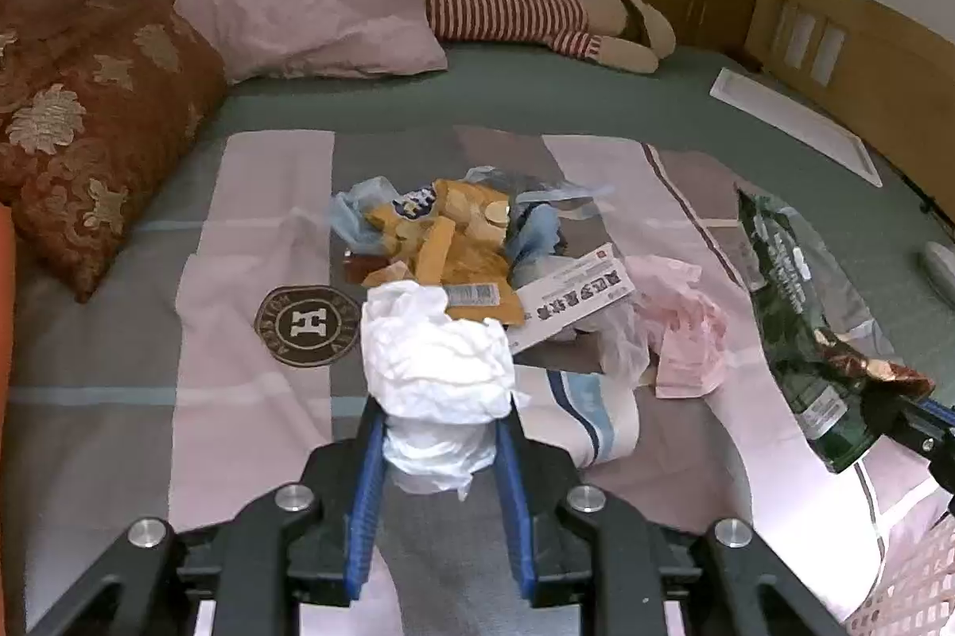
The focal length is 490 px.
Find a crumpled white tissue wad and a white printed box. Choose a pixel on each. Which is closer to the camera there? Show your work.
Crumpled white tissue wad: pixel (432, 354), depth ≈ 10.8 cm
White printed box: pixel (572, 294), depth ≈ 31.0 cm
Depths: 10.8 < 31.0
Closer: crumpled white tissue wad
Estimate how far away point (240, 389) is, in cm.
30.5
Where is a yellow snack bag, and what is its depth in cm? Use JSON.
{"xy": [441, 242], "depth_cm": 31.9}
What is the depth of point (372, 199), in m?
0.362
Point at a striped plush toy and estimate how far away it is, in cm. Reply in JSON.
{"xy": [536, 16], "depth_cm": 94.4}
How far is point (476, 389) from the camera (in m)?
0.107
